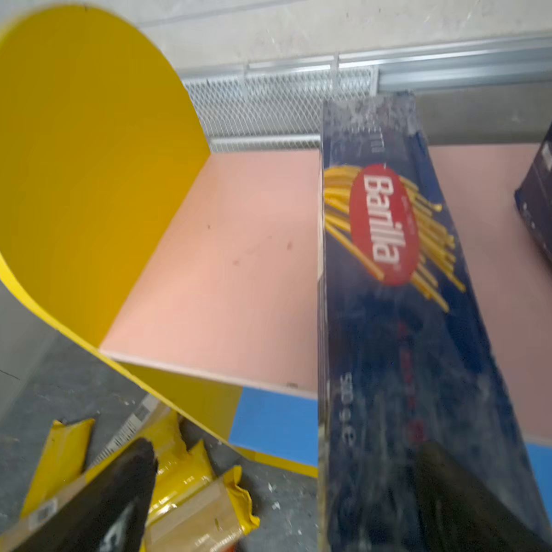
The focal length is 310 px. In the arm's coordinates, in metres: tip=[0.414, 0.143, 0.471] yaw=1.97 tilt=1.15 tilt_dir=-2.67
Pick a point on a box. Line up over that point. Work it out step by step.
Box: at (411, 388)
Going straight down, the gripper lands at: (286, 455)
Offset right in the picture ≈ 0.044 m
Offset up in the picture ≈ 0.019 m
Picture right, in the arm's axes = (cos(yaw), sin(yaw)) = (cos(1.97), sin(1.97)) = (-0.389, 0.921)
Picture up, in the arm's axes = (-sin(yaw), cos(yaw)) = (-0.921, -0.389)
Move = offset right × picture right + offset up × picture up = 0.044 × (-0.389, 0.921) + 0.019 × (-0.921, -0.389) = (-0.035, 0.033) m
New position = tip + move = (0.414, 0.143) + (-0.035, 0.033) = (0.379, 0.176) m
Length of the move = √((-0.035)² + 0.033²) = 0.048 m
Lined up before moving (within 0.02 m)? 0.048 ≥ 0.02, so no
